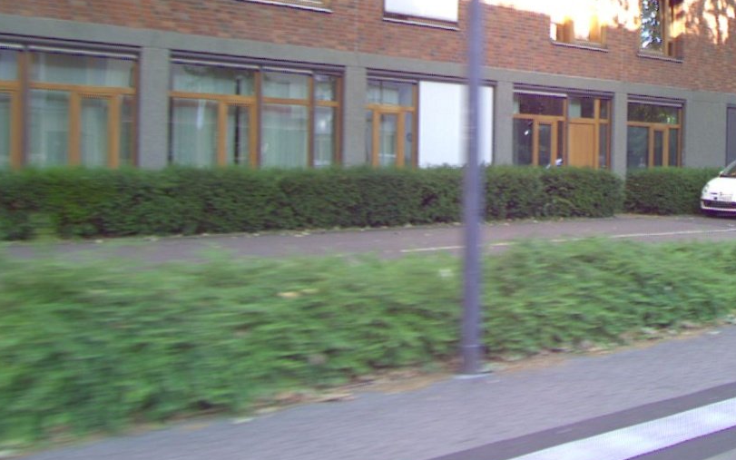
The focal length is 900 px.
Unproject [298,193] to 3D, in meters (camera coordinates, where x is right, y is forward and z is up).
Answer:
(-1.17, 15.81, 0.61)

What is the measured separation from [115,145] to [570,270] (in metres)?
11.6

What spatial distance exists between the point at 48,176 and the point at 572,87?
1300 centimetres

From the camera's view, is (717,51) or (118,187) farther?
(717,51)

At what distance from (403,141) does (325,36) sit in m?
2.88

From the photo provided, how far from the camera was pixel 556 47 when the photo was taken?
21.5 m

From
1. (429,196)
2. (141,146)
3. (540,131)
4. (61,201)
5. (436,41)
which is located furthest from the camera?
(540,131)

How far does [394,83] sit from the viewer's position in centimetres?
1954

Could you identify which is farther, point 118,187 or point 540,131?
point 540,131

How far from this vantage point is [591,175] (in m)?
19.6

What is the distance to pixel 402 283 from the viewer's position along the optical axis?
5441 mm

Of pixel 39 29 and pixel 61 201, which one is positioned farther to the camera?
pixel 39 29

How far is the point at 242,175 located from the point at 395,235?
2692mm

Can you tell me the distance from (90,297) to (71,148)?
11961mm

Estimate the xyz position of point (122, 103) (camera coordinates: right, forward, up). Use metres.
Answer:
(-4.27, 16.46, 2.17)

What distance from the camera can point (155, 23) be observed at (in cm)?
1615

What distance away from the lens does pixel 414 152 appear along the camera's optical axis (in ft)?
64.3

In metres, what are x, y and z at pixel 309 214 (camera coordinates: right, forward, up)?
(-0.99, 16.03, 0.28)

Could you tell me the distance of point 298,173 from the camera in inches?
623

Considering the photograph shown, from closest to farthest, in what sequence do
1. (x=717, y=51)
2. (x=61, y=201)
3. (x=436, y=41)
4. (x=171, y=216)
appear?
(x=61, y=201) → (x=171, y=216) → (x=436, y=41) → (x=717, y=51)

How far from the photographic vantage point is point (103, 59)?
639 inches

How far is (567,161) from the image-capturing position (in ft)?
68.4

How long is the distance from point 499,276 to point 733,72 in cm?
2235
